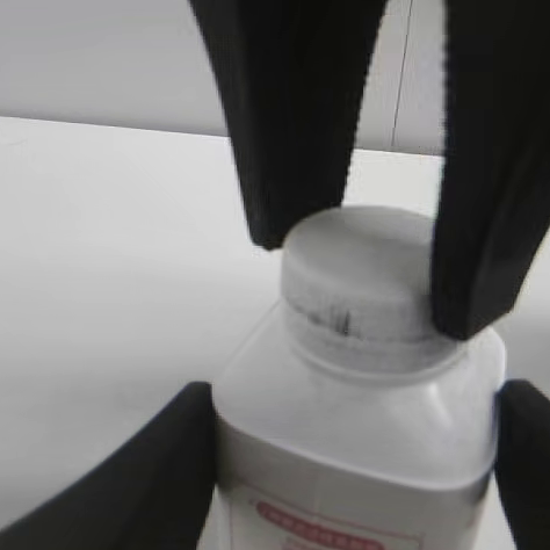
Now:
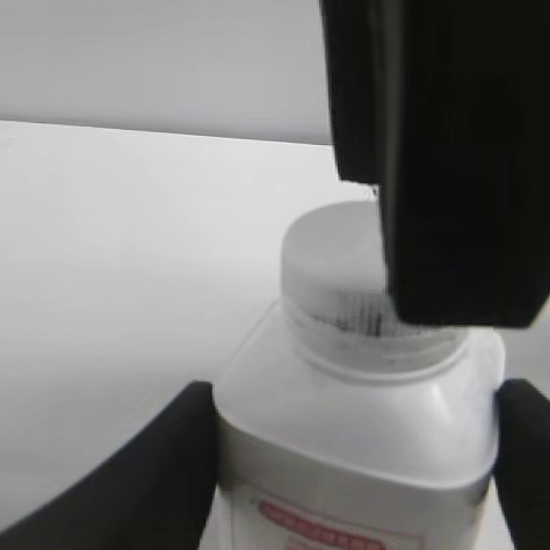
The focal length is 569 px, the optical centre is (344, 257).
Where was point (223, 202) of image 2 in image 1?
[230, 201]
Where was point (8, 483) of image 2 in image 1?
[10, 477]
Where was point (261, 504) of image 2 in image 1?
[260, 505]
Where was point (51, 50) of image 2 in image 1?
[63, 48]
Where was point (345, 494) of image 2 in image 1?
[342, 495]
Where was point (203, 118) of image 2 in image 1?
[212, 118]
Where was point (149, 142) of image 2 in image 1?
[158, 141]
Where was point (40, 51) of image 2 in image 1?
[52, 49]
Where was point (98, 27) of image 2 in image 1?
[109, 26]
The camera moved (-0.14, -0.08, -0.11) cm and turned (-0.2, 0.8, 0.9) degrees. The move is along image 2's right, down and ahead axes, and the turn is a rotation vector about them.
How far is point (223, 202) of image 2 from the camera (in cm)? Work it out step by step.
Same point in image 1: (230, 201)
Lens distortion: small
With the camera's turn undone = (230, 201) rotated by (0.2, -0.8, -0.9) degrees = (221, 201)
Disparity in x = 221 − 223 = -2 px, too small to triangulate
Estimated depth ≈ 41.0 cm
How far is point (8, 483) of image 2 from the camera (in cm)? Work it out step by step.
Same point in image 1: (10, 477)
Lens distortion: small
With the camera's turn undone = (10, 477) rotated by (0.2, -0.8, -0.9) degrees = (3, 482)
Disparity in x = 3 − 8 = -5 px, too small to triangulate
Estimated depth ≈ 20.2 cm
